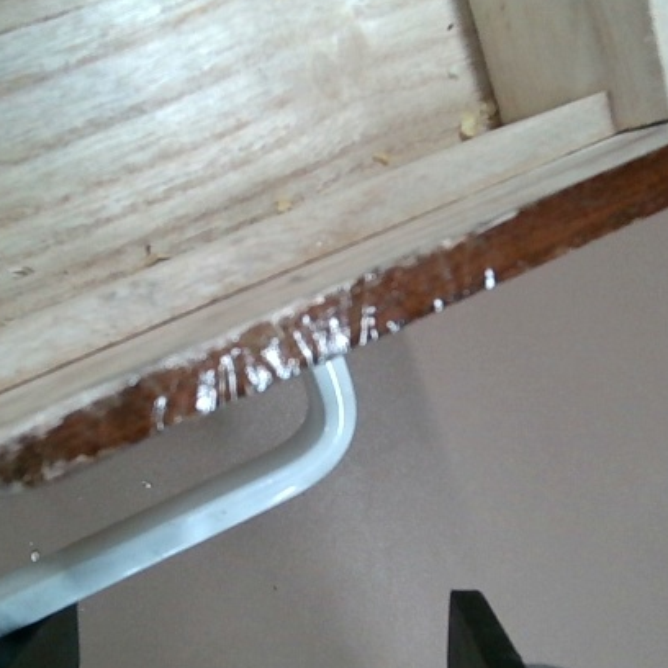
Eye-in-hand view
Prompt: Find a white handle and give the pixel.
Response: (261,491)

